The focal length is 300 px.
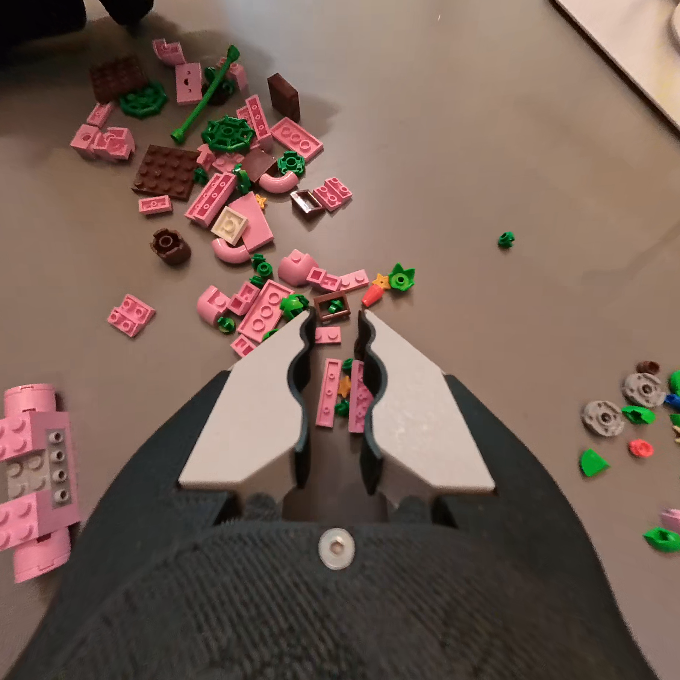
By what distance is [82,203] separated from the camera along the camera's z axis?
0.17 m

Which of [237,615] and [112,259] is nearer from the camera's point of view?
[237,615]

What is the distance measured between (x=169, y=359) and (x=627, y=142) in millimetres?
298

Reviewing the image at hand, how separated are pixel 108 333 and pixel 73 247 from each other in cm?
5.7

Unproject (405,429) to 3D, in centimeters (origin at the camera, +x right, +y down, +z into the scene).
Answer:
(1.6, 2.2, 7.6)

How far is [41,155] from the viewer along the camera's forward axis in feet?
0.59

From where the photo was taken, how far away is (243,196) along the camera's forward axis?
16.9 centimetres

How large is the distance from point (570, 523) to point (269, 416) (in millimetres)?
67

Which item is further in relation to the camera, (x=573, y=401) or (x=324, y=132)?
(x=324, y=132)

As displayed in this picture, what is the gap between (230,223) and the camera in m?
0.16

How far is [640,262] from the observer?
6.60 inches

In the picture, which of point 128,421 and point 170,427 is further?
point 128,421

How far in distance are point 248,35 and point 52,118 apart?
139mm

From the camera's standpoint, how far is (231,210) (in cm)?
16.2

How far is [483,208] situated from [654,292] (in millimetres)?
100

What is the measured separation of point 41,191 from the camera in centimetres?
17.4

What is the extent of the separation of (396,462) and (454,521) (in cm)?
1.5

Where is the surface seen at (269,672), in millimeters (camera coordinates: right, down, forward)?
(-9, 42, 38)

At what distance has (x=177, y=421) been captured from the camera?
7.7 centimetres

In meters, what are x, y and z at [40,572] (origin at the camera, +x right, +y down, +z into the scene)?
(-0.111, 0.086, 0.112)

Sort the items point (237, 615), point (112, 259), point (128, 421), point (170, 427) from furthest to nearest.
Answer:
point (112, 259)
point (128, 421)
point (170, 427)
point (237, 615)

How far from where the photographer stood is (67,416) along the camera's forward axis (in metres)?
0.14

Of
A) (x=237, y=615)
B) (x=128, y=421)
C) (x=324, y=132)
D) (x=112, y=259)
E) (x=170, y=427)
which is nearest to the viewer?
(x=237, y=615)
